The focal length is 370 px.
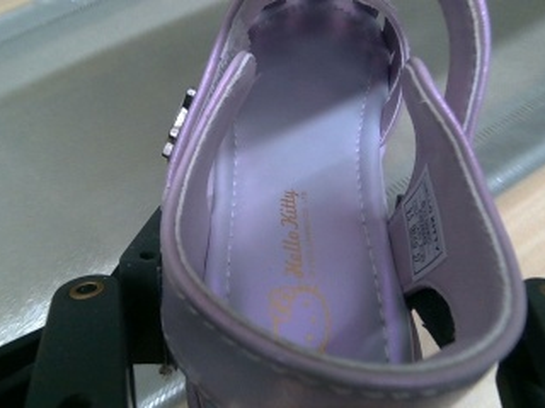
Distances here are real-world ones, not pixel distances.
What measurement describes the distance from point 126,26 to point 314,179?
0.193 m

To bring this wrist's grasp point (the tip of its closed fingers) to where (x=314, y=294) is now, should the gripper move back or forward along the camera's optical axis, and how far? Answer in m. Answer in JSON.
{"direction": "back", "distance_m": 0.029}

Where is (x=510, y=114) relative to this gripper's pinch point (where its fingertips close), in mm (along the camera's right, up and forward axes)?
(95, 46, 47)

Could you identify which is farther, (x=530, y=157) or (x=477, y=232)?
(x=530, y=157)

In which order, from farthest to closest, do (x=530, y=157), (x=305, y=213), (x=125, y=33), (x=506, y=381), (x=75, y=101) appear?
1. (x=125, y=33)
2. (x=75, y=101)
3. (x=530, y=157)
4. (x=305, y=213)
5. (x=506, y=381)

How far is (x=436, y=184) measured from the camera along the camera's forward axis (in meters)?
0.077

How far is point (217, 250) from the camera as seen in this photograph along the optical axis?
0.295 ft

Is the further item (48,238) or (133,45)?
(133,45)

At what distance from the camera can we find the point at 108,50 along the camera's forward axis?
218 millimetres

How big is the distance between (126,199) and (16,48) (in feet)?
0.498

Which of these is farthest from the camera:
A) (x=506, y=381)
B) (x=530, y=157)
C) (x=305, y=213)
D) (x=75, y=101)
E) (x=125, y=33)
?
(x=125, y=33)

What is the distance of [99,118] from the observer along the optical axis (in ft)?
0.627

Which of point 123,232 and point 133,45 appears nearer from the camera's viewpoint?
point 123,232

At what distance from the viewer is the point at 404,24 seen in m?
0.200

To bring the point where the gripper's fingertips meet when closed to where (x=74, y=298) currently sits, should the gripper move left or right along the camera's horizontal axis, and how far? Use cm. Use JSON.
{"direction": "left", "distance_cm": 4.4}

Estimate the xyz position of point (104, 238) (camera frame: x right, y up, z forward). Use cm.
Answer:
(-7.1, -1.5, 15.6)

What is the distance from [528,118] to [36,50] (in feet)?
0.892

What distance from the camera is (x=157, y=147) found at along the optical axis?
0.177 metres

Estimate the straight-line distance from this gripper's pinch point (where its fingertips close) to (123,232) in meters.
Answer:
0.083

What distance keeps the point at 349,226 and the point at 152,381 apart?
0.235 feet

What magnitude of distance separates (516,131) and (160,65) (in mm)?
179

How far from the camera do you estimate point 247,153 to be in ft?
0.353

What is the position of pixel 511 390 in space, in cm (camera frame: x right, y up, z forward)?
(4.2, -3.3, 6.4)

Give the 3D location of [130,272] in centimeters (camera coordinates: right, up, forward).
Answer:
(-2.9, -1.4, 7.4)

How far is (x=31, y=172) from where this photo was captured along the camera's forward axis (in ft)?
0.585

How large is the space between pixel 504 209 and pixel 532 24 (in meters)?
0.112

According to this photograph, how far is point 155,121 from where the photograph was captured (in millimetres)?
186
